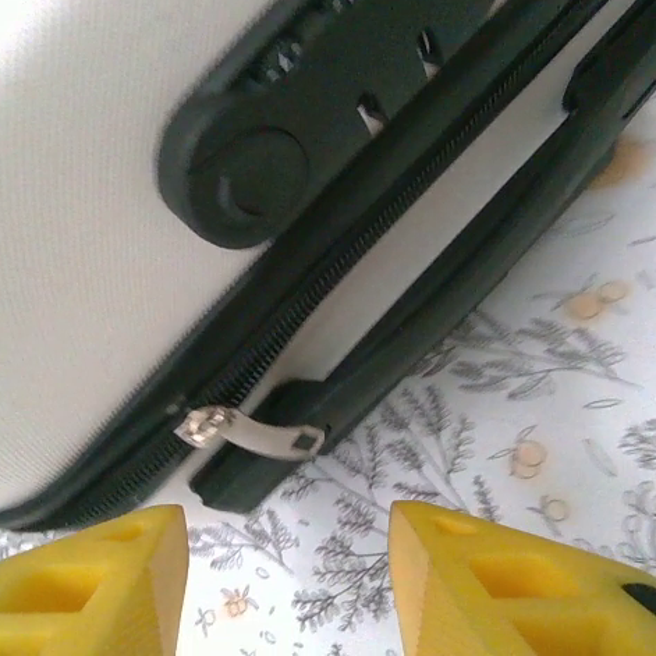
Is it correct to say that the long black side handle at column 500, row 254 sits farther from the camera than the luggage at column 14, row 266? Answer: yes
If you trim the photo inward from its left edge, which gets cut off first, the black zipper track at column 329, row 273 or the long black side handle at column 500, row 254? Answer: the black zipper track
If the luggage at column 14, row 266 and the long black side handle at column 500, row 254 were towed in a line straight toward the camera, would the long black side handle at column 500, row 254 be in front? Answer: no
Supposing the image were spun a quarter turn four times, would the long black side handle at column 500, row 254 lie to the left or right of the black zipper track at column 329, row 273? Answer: right
